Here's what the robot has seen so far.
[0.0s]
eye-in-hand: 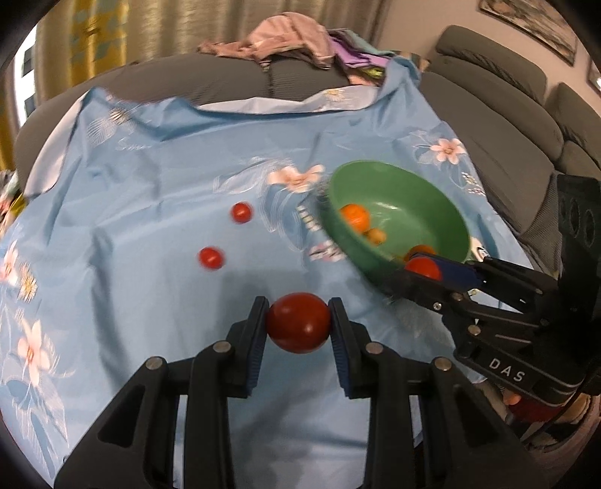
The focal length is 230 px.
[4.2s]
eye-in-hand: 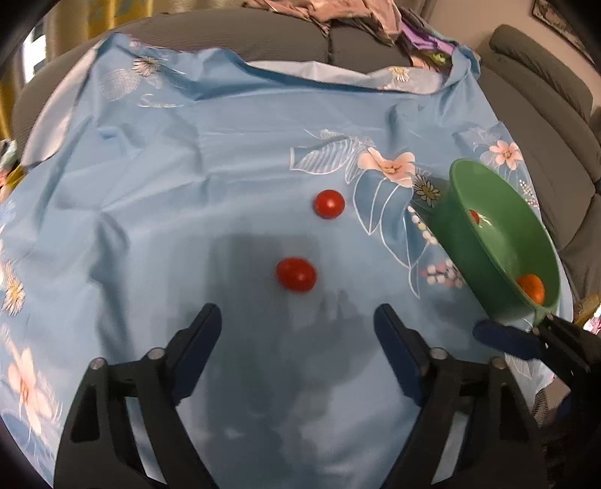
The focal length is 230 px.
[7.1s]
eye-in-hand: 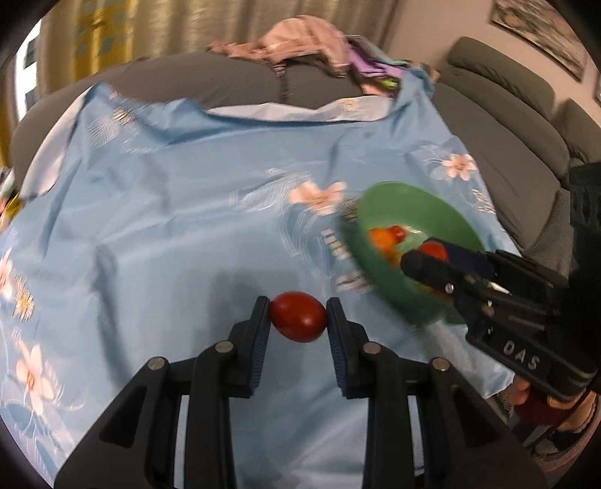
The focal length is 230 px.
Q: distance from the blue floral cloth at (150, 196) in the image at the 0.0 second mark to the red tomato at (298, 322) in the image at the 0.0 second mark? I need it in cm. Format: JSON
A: {"value_cm": 29.0}
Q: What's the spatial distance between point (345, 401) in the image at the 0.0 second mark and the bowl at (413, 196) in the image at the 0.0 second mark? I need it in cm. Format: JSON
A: {"value_cm": 31.0}
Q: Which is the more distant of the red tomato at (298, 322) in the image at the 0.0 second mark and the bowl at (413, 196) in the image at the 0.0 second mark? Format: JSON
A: {"value": "bowl"}
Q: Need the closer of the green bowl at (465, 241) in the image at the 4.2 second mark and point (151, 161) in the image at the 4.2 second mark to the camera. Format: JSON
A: {"value": "green bowl at (465, 241) in the image at the 4.2 second mark"}
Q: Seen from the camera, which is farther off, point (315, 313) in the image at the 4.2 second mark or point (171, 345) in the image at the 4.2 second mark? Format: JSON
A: {"value": "point (315, 313) in the image at the 4.2 second mark"}
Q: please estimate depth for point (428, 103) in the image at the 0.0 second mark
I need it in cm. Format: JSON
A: {"value_cm": 60.3}
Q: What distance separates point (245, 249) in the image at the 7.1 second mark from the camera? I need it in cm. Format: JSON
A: {"value_cm": 27.6}
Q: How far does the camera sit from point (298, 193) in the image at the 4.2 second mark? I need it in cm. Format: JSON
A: {"value_cm": 22.2}
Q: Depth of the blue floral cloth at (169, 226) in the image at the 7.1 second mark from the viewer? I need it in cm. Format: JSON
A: {"value_cm": 24.6}
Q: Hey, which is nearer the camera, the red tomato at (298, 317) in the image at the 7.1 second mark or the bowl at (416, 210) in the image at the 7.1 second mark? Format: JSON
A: {"value": "red tomato"}
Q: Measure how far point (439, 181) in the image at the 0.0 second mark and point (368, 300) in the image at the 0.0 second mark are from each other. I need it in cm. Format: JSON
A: {"value_cm": 49.6}
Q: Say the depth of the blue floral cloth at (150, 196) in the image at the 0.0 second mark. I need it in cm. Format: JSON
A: {"value_cm": 26.8}
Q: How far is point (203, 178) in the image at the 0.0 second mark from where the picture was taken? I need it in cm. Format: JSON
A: {"value_cm": 31.2}
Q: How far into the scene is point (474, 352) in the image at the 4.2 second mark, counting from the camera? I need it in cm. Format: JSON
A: {"value_cm": 13.8}
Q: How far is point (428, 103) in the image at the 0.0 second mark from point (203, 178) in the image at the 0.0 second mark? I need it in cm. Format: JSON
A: {"value_cm": 76.8}
